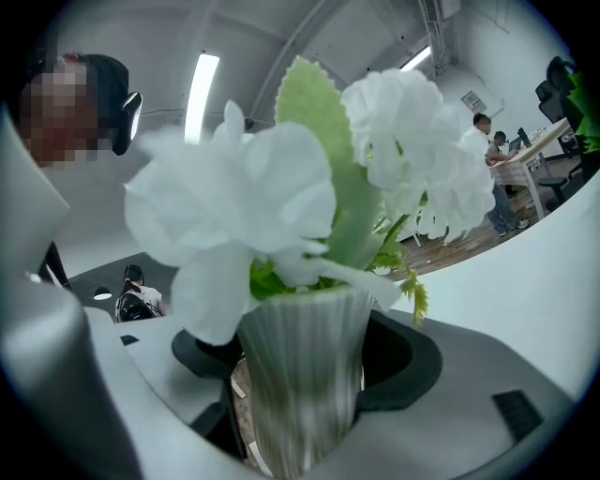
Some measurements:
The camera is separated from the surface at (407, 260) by 241 cm.
